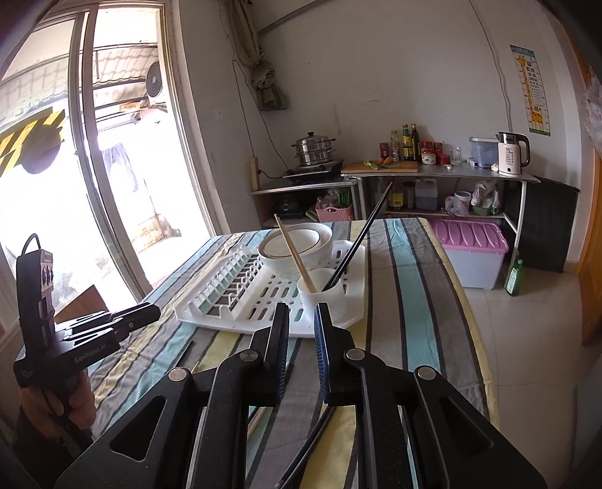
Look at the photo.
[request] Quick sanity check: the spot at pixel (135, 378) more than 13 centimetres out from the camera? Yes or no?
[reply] Yes
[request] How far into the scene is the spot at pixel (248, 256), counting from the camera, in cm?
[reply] 60.4 centimetres
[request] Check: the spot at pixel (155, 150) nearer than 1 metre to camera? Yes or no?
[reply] No
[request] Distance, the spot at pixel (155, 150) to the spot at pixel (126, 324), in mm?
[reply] 3193 millimetres
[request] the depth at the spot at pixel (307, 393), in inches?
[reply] 9.8 inches
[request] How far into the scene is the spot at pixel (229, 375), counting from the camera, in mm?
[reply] 65 millimetres
